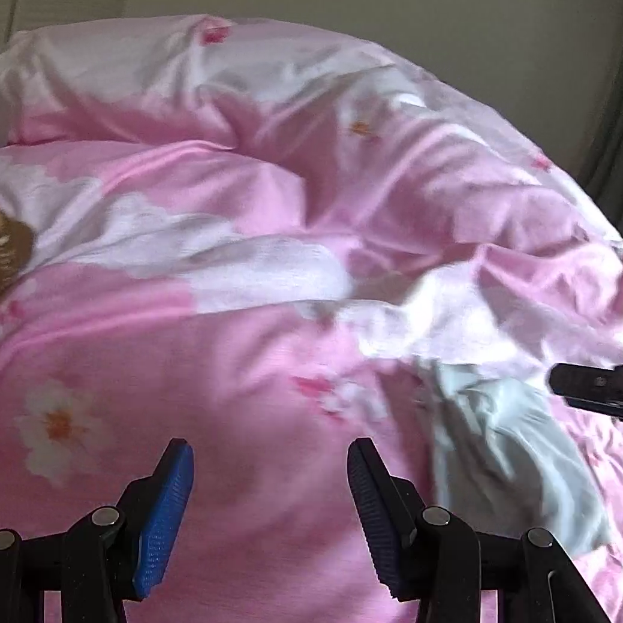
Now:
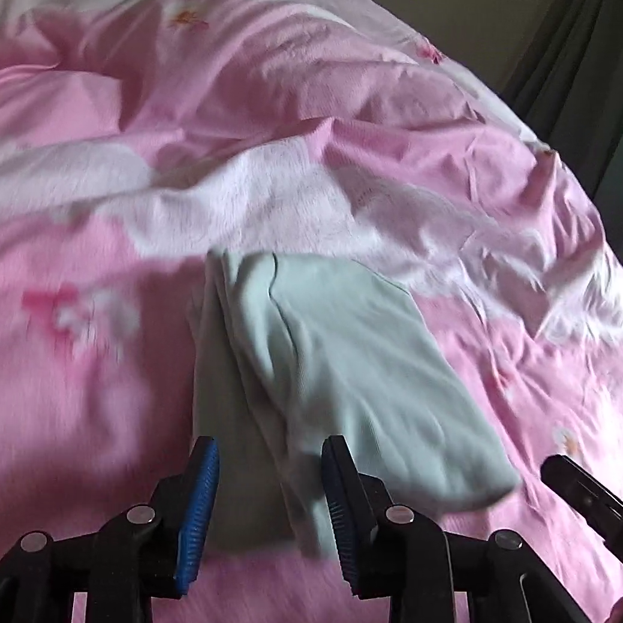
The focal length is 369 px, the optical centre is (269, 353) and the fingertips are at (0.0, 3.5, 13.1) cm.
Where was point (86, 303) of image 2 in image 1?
[339, 392]
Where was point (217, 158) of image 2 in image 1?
[407, 275]
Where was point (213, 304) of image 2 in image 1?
[439, 403]
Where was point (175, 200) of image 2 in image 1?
[392, 313]
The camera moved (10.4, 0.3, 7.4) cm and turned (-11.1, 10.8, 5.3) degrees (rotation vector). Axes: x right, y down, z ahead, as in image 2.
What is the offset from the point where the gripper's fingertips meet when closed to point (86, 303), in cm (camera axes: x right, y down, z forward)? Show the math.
Same point in image 1: (339, 392)
Lens distortion: too large to triangulate
Depth ~ 18.6 cm
Right of the camera ~ -10.2 cm
Down from the camera ~ -2.8 cm
Offset = (right, down, depth) - fingertips = (-10.2, -2.8, 18.6) - (0.0, 3.5, 13.1) = (-10.2, -6.3, 5.5) cm
Between the fingers? no
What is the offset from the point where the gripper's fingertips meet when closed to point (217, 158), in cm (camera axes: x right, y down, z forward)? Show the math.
Same point in image 1: (407, 275)
Lens distortion: too large to triangulate
Depth ~ 26.4 cm
Right of the camera ~ -4.2 cm
Down from the camera ~ -15.6 cm
Offset = (right, down, depth) - fingertips = (-4.2, -15.6, 26.4) - (0.0, 3.5, 13.1) = (-4.2, -19.1, 13.3) cm
Between the fingers? no
